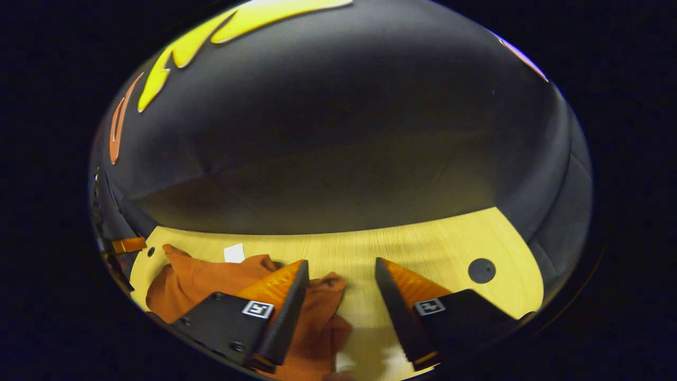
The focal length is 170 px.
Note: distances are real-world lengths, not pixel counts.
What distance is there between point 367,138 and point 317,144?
0.062 metres

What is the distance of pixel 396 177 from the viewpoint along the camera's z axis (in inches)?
9.70

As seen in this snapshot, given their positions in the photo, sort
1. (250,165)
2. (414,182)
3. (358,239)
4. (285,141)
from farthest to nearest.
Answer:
(358,239) > (414,182) > (250,165) > (285,141)

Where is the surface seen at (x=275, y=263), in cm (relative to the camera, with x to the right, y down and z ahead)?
(-12.5, 15.3, 29.5)

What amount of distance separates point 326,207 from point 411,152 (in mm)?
170

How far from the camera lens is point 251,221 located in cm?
32.5

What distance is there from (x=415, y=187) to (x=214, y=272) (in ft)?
1.439

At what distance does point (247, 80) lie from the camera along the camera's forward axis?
124mm

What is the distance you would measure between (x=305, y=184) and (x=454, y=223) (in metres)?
0.339

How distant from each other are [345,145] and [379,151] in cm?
4.7

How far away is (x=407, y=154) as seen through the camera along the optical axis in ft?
0.710

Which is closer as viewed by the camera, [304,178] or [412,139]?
[412,139]

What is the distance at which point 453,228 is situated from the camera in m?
0.314

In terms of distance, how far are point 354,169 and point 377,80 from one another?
0.447 feet

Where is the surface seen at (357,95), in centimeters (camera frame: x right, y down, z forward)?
(1.9, -11.9, 15.1)

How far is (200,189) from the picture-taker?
25.1cm

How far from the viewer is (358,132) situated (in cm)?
18.8

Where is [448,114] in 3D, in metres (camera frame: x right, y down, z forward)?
(0.142, -0.119, 0.164)

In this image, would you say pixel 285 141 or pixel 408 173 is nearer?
pixel 285 141

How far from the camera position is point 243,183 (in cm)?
24.6

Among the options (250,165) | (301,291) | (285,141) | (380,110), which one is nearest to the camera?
(301,291)

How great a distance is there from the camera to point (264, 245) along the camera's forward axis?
33.7 cm

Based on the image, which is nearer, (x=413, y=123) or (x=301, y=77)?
(x=301, y=77)
